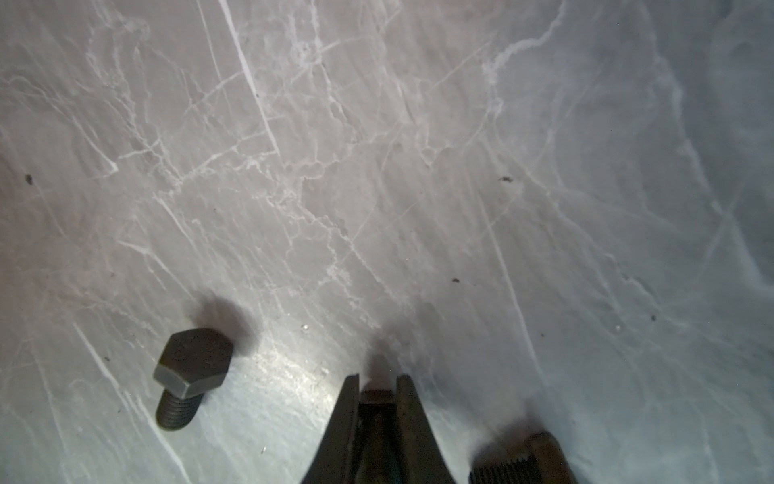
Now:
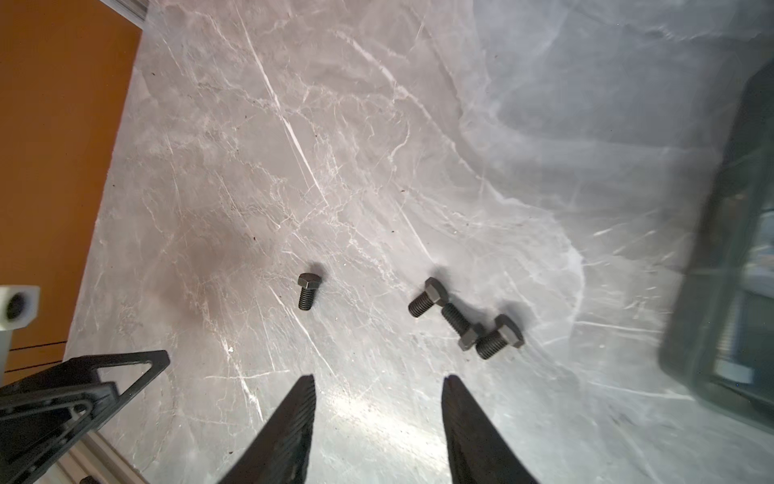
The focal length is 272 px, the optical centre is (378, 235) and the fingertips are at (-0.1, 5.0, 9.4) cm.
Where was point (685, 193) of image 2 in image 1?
out of view
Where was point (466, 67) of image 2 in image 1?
out of view
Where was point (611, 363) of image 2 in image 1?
out of view
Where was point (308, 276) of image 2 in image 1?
[198, 342]
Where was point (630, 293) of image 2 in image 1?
out of view
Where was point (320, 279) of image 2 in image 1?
[231, 349]
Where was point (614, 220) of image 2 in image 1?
out of view
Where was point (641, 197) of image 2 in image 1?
out of view
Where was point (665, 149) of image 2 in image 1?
out of view
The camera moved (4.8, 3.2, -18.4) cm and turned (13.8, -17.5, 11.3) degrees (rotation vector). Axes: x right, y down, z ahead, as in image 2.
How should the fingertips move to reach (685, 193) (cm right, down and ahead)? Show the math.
Match in image 1: out of view, so can't triangulate
Depth by eye ≈ 18.5 cm
Right of the camera ≈ 21.0 cm
Down from the camera ≈ -2.7 cm
Offset = (right, down, depth) - fingertips = (21.0, -2.7, 18.5) - (-0.1, 5.0, 9.4) = (21.1, -7.7, 9.1) cm
Between the fingers? no
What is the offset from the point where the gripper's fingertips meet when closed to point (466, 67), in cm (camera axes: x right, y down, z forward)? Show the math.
Match in image 1: out of view, so can't triangulate
Depth by eye ≈ 25.6 cm
Right of the camera ≈ 8.3 cm
Down from the camera ≈ -14.8 cm
Offset = (right, down, depth) - fingertips = (8.3, -14.8, 25.6) - (-0.1, 5.0, 9.4) = (8.4, -19.8, 16.2) cm
Between the fingers? no
